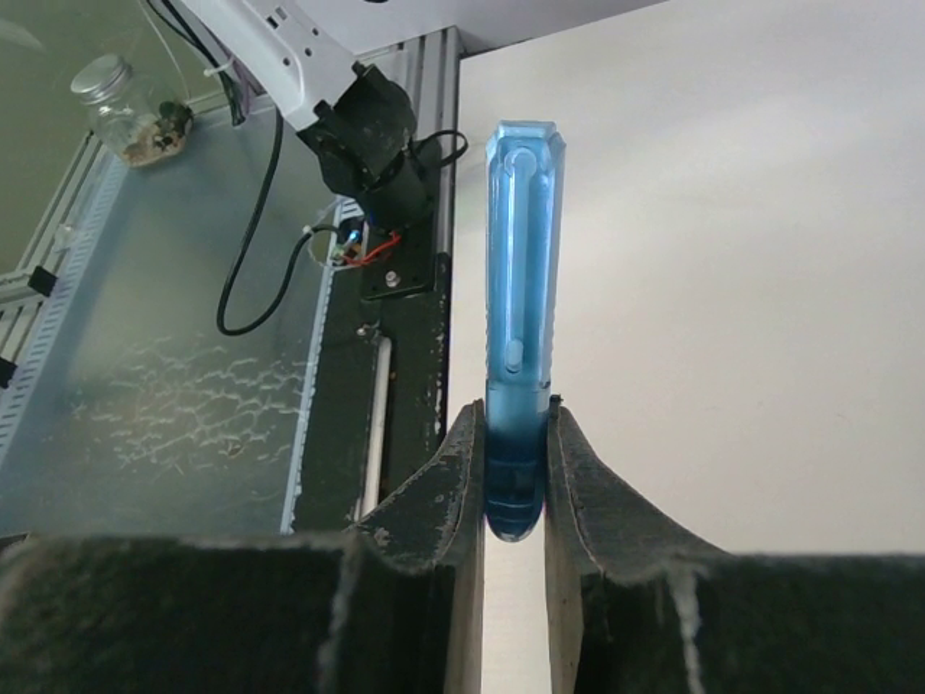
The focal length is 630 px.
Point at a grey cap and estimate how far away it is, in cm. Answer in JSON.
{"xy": [97, 83], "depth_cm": 72.8}
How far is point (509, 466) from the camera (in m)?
0.126
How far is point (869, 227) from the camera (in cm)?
46.8
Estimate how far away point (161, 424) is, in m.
0.567
